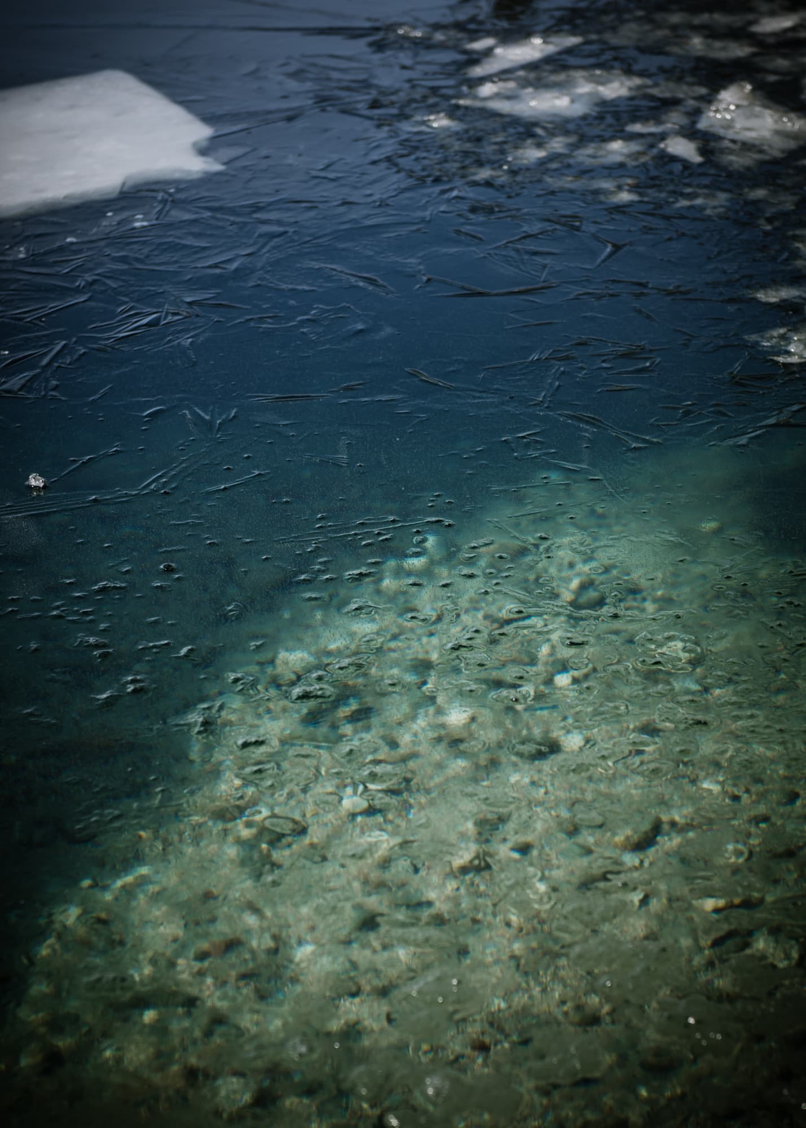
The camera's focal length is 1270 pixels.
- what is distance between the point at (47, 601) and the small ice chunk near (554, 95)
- 1.90 meters
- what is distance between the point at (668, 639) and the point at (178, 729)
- 0.72 meters
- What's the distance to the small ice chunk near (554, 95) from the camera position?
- 3.08 meters
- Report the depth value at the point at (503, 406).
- 2.19 meters
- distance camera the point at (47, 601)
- 1.91 meters
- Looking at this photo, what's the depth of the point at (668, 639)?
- 1.86 meters
